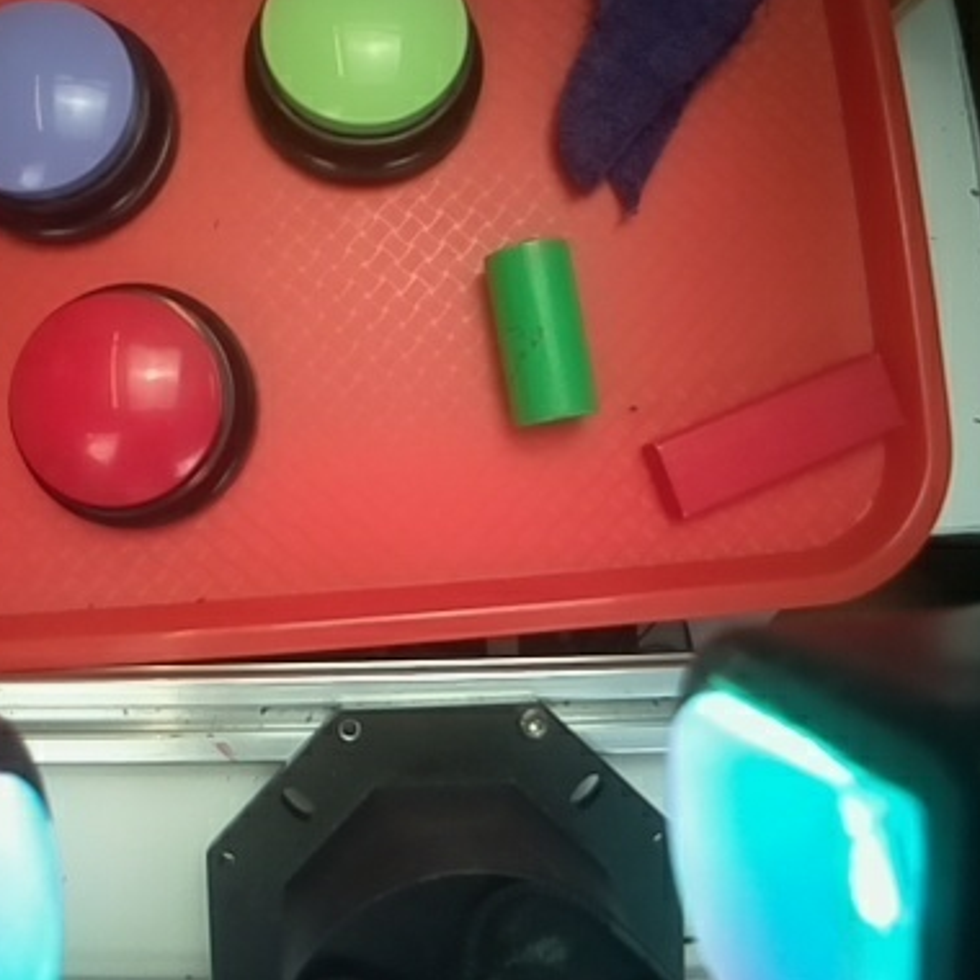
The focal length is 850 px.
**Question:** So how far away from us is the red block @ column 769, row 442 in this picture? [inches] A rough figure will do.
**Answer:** 12in, roughly.

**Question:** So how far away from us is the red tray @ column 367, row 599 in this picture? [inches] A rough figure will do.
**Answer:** 12in, roughly.

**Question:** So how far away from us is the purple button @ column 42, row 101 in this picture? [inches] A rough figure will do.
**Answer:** 11in, roughly.

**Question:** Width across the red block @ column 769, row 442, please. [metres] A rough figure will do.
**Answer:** Looks like 0.03m.

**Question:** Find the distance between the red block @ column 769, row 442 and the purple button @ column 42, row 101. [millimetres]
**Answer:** 279mm

